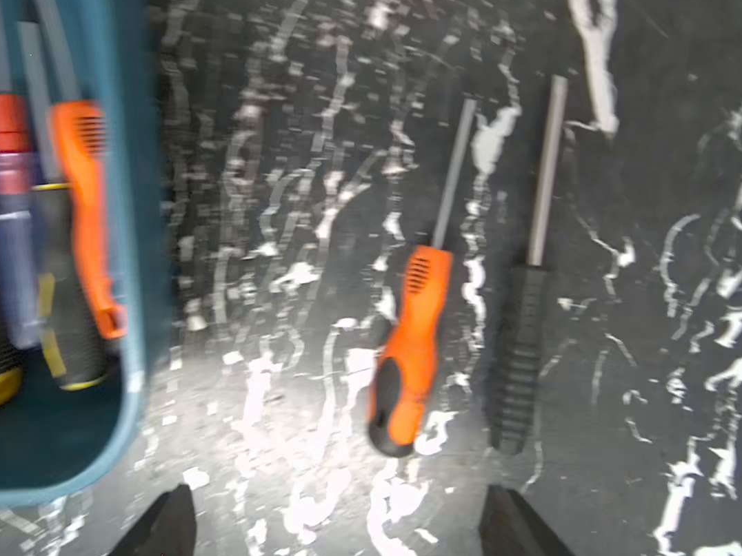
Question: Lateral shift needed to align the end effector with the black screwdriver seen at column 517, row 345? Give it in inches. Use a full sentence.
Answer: The left/right displacement of the black screwdriver seen at column 517, row 345 relative to the tool tip is 2.7 inches right.

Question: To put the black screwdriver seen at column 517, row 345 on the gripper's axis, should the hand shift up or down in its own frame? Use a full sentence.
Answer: For pointing at the black screwdriver seen at column 517, row 345, the required vertical shift in the gripper's frame is down.

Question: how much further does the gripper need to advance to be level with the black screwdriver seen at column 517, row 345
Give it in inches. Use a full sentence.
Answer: Along the tool axis, the black screwdriver seen at column 517, row 345 sits beyond the tool tip by 3.5 inches.

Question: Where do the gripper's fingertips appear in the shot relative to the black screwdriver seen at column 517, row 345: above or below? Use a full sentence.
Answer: In the shot, the gripper's fingertips are below the black screwdriver seen at column 517, row 345.

